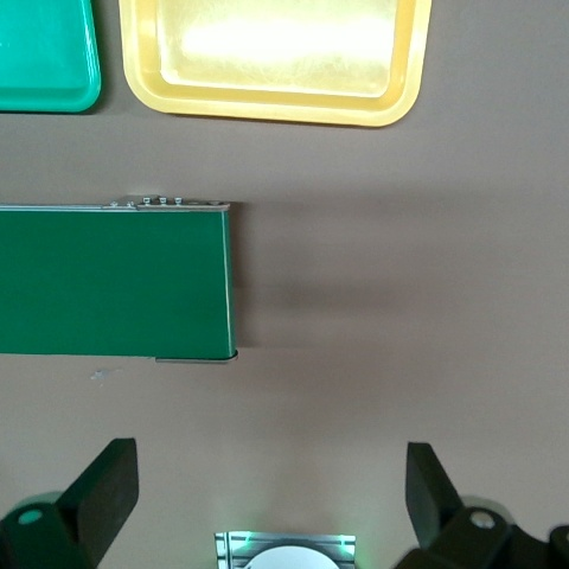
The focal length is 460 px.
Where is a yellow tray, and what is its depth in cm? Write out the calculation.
Pixel: (339, 62)
Edge pixels: (125, 63), (422, 63)
Size in pixels = 422 - 125 = 297 px
Real size ≈ 26.5 cm
Depth = focal length × real size / size in pixels = 460 × 26.5 / 297 = 41.0 cm
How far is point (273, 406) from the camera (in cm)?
56.4
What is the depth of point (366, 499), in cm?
61.3
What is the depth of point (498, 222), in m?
0.47
